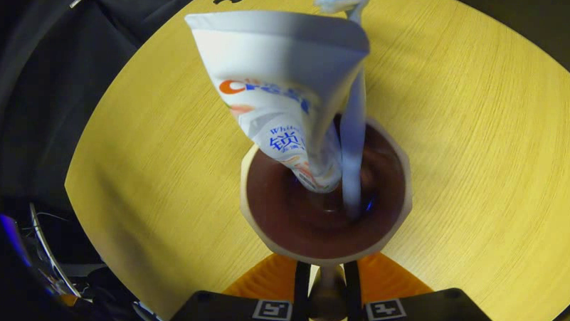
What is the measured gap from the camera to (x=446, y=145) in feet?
0.578

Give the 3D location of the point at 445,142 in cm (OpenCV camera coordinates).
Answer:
(15.0, -1.7, 17.7)

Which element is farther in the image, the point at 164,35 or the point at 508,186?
the point at 164,35

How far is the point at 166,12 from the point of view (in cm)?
48.6

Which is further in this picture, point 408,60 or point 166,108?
point 166,108

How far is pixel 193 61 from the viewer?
11.33 inches

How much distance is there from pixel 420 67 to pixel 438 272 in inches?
9.63

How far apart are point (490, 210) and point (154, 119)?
17.16 inches

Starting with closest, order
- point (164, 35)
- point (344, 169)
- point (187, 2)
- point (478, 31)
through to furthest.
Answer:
point (344, 169)
point (478, 31)
point (164, 35)
point (187, 2)

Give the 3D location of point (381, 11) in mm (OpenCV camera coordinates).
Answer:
(116, -220, 216)

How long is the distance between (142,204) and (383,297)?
31.4 cm

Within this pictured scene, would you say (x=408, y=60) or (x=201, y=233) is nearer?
(x=408, y=60)

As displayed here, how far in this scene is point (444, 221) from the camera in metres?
0.166

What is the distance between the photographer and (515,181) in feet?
0.471

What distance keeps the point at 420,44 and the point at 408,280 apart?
264 millimetres

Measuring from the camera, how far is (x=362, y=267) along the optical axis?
97mm

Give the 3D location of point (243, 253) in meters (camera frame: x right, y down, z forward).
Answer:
(-0.046, 0.109, 0.219)

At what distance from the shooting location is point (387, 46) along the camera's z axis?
0.208m

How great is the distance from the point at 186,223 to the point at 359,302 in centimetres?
22.8

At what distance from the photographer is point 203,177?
246 millimetres

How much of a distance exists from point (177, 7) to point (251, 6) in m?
0.414

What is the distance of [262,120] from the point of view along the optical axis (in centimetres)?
6.9

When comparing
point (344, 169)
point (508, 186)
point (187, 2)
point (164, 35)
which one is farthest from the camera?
point (187, 2)
